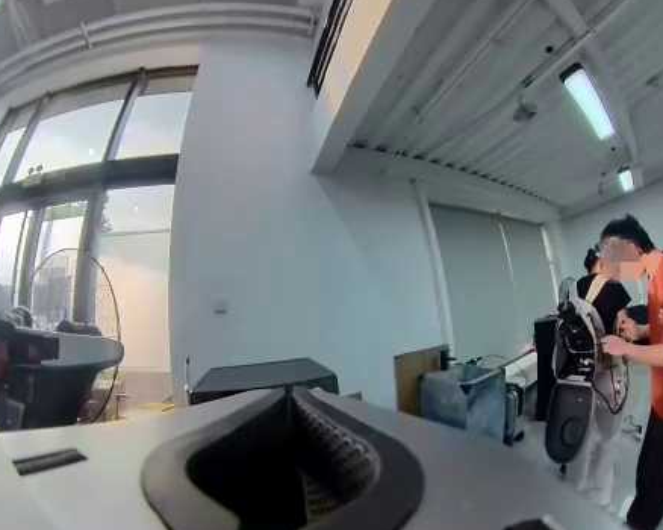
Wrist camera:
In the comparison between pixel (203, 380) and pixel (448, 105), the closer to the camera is pixel (203, 380).
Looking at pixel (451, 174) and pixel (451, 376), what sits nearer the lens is pixel (451, 376).
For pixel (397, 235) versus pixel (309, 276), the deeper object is pixel (397, 235).
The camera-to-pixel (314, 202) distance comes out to 1.95 metres.
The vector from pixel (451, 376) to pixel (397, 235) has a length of 1.39 metres.
